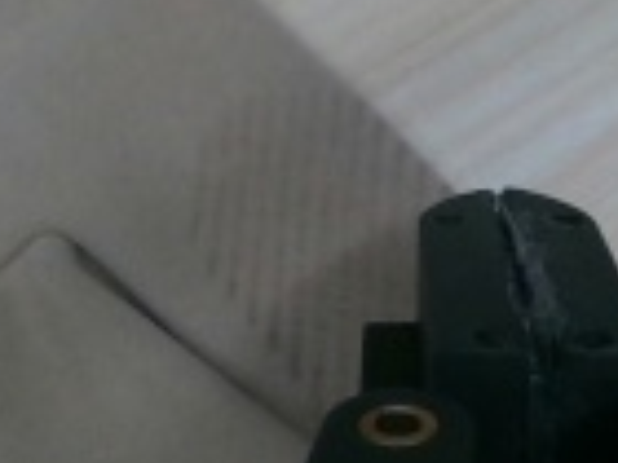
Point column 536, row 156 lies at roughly 0.136 meters from the camera.
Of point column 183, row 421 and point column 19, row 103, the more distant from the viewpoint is point column 19, row 103.
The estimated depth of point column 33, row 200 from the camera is 0.137 meters.
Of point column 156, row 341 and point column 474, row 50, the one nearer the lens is point column 156, row 341.
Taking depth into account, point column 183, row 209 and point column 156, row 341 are 0.020 meters apart.
